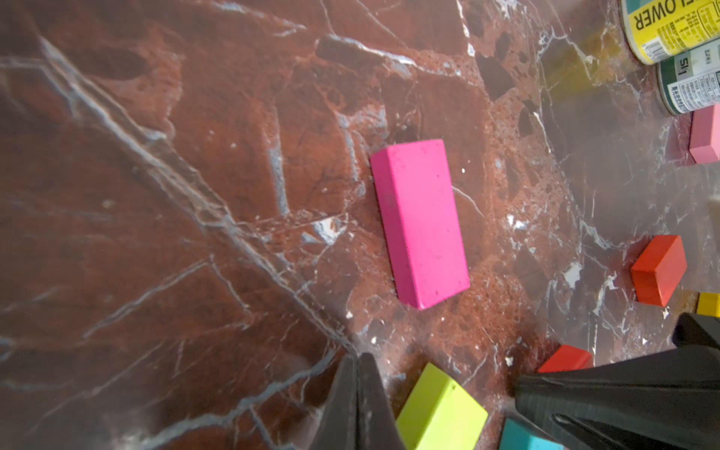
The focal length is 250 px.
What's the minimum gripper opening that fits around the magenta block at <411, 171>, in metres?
~0.031 metres

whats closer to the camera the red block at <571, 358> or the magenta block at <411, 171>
the magenta block

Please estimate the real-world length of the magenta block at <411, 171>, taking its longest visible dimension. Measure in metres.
~0.059 metres

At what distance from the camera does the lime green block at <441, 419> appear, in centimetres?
~9.7 centimetres

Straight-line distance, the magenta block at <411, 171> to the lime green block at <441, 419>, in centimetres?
~9.0 centimetres

